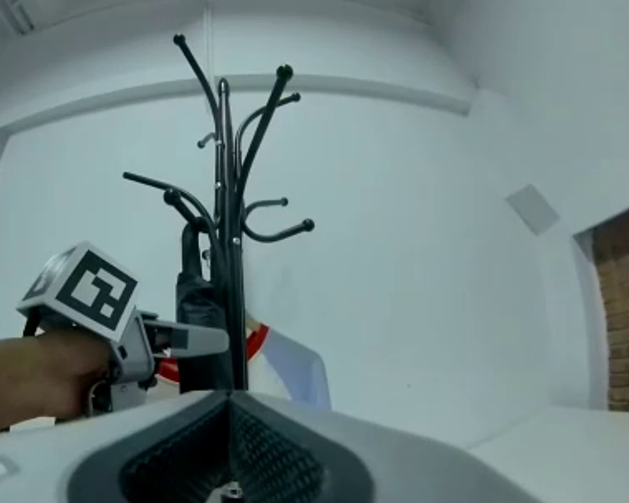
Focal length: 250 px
Taking 10 inches as the threshold, is pixel (126, 191) beyond it from the camera? True or false?

True

is pixel (154, 166) closer than 39 inches to the camera
True or false?

True

camera to pixel (128, 199) distance pls
Measure in inches. No need to be exact. Leave out the unit.

26

Find the distance between pixel (264, 167) and the camera. Measure in inches. No need to be exact. Leave out the unit.

33

Say the depth of pixel (121, 260). Measure in inches. No need to be exact. Leave out the unit.

24

